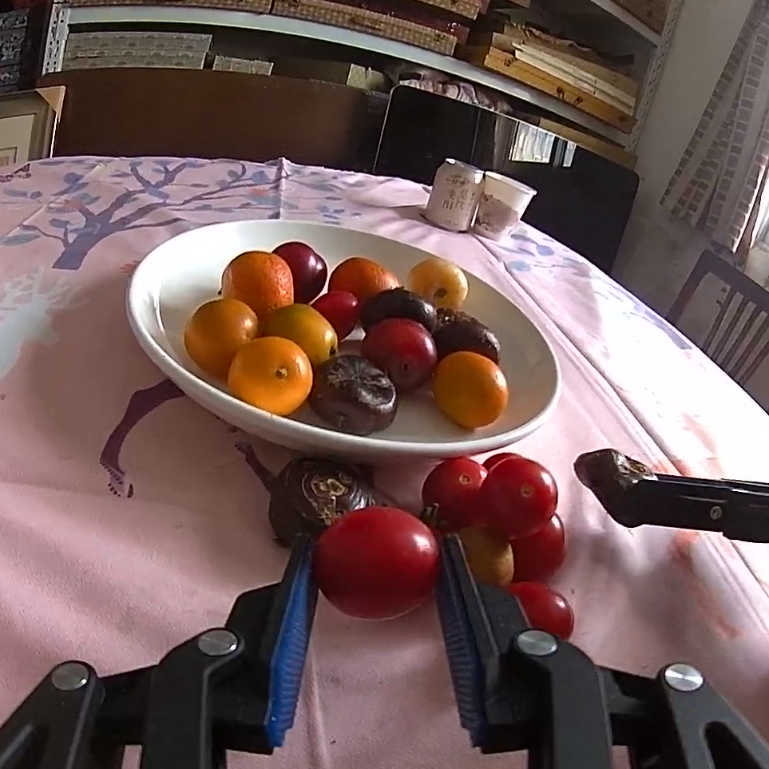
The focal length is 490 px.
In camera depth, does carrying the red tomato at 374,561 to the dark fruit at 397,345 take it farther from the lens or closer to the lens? farther
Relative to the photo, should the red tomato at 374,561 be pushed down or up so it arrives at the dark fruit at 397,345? up
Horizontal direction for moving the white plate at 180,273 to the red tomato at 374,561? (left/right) right
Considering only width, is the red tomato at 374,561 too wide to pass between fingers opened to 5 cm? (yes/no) no
